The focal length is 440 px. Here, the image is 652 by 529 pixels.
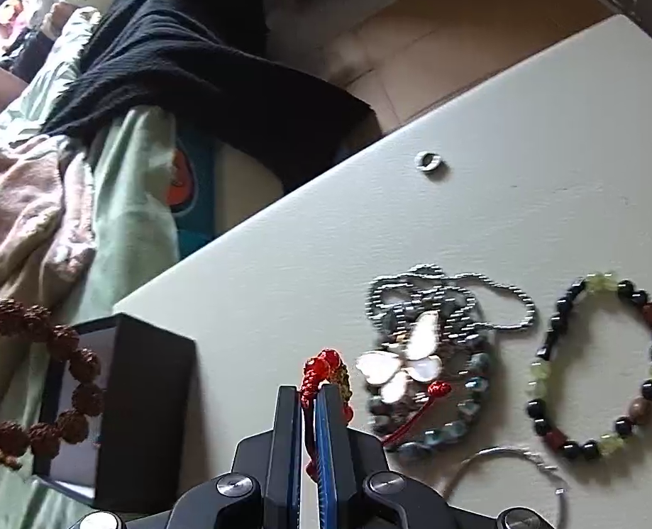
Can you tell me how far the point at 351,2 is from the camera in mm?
1175

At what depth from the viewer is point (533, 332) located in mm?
157

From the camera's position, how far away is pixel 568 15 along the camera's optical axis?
2.321ft

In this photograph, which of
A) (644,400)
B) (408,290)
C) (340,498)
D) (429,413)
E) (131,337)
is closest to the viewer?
(340,498)

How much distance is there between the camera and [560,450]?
131mm

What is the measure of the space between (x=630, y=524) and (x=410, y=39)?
1.07m

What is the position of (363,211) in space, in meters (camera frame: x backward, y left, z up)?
(-0.232, -0.020, 0.028)

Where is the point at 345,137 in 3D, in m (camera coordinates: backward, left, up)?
(-0.922, -0.043, 0.277)

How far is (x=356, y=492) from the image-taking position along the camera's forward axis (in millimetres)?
76

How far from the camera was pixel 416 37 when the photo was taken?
944 mm

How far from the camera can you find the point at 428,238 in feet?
0.66

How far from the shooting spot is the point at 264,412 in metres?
0.22

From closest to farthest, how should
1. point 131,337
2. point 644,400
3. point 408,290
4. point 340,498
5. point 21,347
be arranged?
point 340,498
point 644,400
point 408,290
point 131,337
point 21,347

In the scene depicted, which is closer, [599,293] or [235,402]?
[599,293]

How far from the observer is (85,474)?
25.3 cm

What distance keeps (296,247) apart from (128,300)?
17.7 centimetres

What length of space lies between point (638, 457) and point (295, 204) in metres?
0.22

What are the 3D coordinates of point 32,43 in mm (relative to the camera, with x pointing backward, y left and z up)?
(-1296, 1153, 913)

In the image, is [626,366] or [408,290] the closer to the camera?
[626,366]

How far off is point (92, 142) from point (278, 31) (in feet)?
3.29

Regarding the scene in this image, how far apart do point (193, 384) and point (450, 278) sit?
16.8 centimetres

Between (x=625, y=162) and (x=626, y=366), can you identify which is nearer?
(x=626, y=366)

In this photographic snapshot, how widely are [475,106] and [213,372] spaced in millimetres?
213
